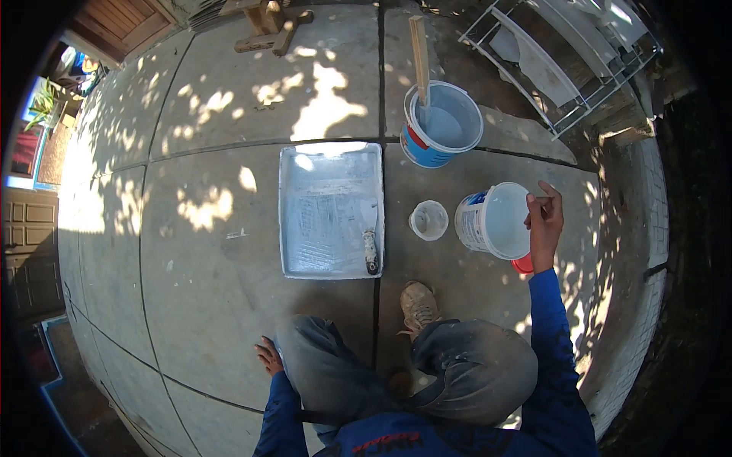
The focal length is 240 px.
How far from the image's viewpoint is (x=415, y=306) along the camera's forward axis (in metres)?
0.612

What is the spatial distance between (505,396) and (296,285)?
58.1 centimetres

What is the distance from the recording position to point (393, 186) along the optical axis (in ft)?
2.187

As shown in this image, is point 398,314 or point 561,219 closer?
point 561,219

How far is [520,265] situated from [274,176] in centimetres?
82.8

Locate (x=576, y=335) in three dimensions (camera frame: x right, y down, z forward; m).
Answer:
(0.960, 0.476, 0.656)

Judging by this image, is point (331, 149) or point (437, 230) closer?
point (437, 230)

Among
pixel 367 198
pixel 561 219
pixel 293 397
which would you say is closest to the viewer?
pixel 561 219

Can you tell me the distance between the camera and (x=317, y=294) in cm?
65.1

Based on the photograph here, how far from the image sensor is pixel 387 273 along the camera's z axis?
676mm

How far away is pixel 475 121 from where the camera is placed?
0.495 metres

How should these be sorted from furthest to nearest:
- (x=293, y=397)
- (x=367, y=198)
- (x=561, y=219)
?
(x=367, y=198) → (x=293, y=397) → (x=561, y=219)

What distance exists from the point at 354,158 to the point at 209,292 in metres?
0.640

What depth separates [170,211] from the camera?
64.7 centimetres

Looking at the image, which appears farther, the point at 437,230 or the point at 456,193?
the point at 456,193

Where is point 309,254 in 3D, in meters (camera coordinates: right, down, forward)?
(-0.150, 0.064, 0.623)

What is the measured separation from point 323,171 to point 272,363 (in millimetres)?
588

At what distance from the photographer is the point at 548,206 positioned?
0.349 metres

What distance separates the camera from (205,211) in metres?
0.649

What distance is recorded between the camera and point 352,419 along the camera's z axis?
1.286ft

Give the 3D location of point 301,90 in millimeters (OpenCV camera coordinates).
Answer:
(-209, -463, 653)

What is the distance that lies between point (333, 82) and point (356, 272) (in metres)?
0.596

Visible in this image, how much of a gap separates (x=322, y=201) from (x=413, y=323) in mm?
417
